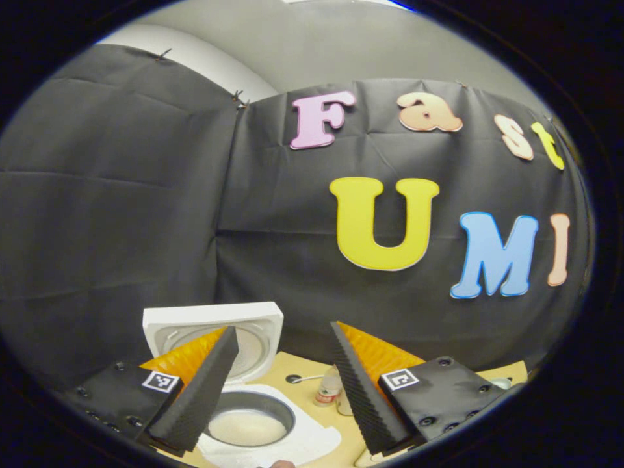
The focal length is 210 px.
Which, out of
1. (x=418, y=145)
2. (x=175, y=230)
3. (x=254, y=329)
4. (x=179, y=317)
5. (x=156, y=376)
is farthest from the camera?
(x=175, y=230)

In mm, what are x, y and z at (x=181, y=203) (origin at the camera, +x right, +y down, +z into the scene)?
(-523, -145, 714)

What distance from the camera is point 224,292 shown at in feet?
2.807

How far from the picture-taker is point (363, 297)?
2.186 ft

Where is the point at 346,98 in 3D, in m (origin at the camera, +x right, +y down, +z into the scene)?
(0.175, -0.665, 0.715)

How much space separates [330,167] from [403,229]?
1.164 ft

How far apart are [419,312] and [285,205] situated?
657 mm

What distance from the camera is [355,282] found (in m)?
0.678

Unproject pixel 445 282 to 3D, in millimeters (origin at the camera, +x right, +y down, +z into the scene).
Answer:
(454, 176, 572)

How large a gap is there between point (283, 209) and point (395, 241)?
0.424 m

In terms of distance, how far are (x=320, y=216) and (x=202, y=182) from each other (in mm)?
545

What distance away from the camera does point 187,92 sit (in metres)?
0.646

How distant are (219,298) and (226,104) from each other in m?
1.184

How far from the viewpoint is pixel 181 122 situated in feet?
2.166

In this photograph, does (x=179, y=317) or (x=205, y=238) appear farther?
(x=205, y=238)

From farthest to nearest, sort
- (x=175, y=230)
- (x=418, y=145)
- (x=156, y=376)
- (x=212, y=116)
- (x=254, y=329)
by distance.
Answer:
(x=212, y=116), (x=175, y=230), (x=418, y=145), (x=254, y=329), (x=156, y=376)

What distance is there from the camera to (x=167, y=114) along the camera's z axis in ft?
1.932

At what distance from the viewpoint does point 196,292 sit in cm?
76.3

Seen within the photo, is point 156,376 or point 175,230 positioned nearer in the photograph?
point 156,376

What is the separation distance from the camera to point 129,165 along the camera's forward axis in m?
0.490

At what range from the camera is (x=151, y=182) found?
587 mm

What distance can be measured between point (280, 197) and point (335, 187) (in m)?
0.220

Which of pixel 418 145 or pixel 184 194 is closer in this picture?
pixel 418 145
